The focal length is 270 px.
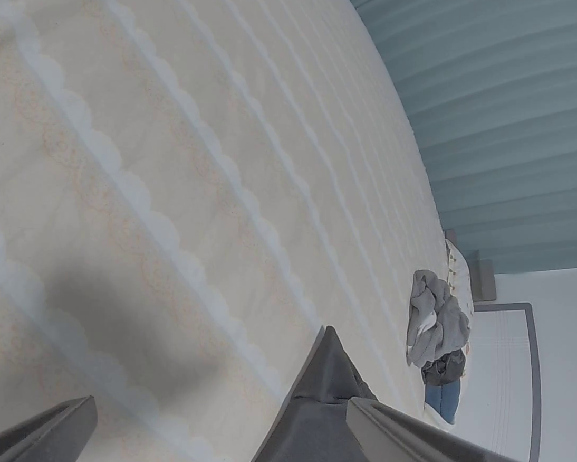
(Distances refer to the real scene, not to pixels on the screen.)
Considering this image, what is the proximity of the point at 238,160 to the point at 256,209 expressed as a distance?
0.042 m

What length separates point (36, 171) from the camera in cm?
9.4

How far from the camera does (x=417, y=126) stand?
4.710 feet

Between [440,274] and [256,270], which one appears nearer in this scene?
[256,270]

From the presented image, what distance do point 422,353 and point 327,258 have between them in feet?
1.269

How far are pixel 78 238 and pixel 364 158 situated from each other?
1.463 feet

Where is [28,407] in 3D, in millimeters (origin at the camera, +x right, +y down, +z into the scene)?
(-108, 75, 67)

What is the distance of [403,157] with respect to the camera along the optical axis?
0.798 m

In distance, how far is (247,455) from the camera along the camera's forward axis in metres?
0.162

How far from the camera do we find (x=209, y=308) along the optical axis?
0.538ft

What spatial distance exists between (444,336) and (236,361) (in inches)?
21.44

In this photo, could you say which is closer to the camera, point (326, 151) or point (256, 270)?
point (256, 270)

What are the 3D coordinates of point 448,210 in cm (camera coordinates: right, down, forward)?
(97.7, -14.4, 162.5)

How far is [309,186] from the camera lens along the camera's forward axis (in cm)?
29.3

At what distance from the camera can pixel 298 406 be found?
0.198m

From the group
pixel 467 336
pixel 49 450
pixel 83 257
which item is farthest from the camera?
pixel 467 336

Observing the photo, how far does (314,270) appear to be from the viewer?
0.891 ft

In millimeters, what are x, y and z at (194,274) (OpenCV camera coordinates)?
(-57, 26, 160)

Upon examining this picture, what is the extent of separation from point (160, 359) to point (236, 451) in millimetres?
99

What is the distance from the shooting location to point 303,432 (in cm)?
19.8

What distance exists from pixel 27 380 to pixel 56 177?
0.098 metres

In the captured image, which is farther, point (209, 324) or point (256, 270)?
point (256, 270)

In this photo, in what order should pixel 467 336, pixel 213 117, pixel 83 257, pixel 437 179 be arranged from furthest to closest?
pixel 437 179, pixel 467 336, pixel 213 117, pixel 83 257
